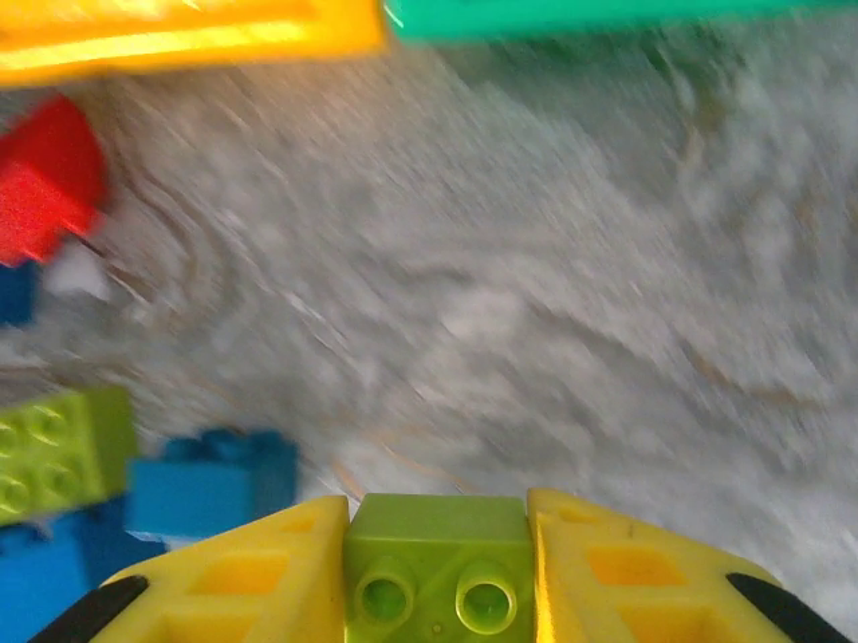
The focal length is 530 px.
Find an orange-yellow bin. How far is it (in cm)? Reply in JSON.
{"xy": [55, 40], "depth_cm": 13.5}
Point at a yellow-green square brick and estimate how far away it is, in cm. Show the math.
Pixel: (67, 442)
Opposite edges: (49, 397), (76, 506)
Size in pixels = √((76 - 49)² + (506 - 397)²) = 112 px
Real size ≈ 3.2 cm
Depth = focal length · real size / size in pixels = 530 · 3.2 / 112 = 15.1 cm
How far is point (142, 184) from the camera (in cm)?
16.9
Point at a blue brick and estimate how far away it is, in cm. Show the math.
Pixel: (209, 485)
Opposite edges: (132, 484), (295, 484)
Size in pixels = 295 - 132 = 163 px
Real size ≈ 4.2 cm
Depth = focal length · real size / size in pixels = 530 · 4.2 / 163 = 13.7 cm
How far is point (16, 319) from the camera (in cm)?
17.2
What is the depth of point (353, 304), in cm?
15.6
